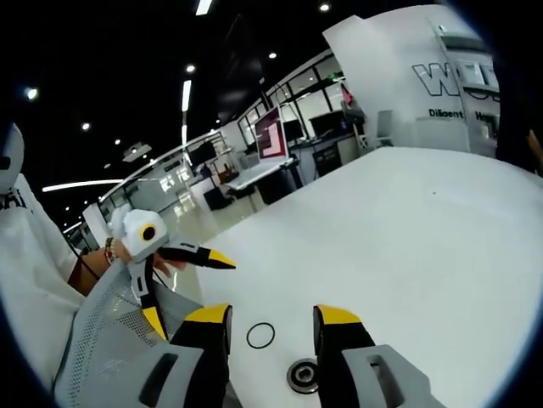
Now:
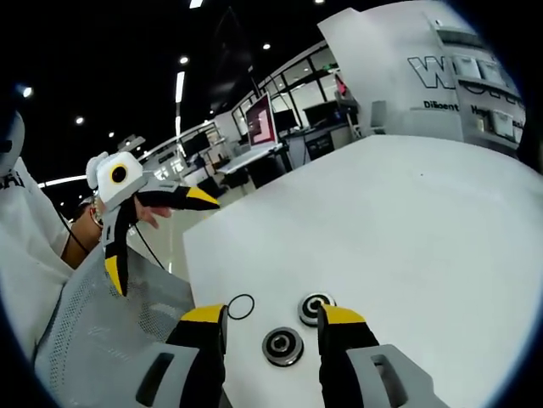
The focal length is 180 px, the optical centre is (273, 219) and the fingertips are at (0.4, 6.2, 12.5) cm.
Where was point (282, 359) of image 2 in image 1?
[306, 388]
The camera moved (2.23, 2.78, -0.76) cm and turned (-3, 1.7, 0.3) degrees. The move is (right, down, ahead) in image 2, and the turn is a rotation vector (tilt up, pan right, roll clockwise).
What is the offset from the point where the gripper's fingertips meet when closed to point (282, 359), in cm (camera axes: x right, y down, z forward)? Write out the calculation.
Match in image 1: (306, 388)
Lens distortion: too large to triangulate
Depth ≈ 13.5 cm
Right of the camera ≈ 0.9 cm
Down from the camera ≈ 13.5 cm
Offset = (right, down, depth) - fingertips = (0.9, 13.5, 13.5) - (0.4, 6.2, 12.5) = (0.5, 7.3, 1.0) cm
Would the fingertips close on that exact spot? no
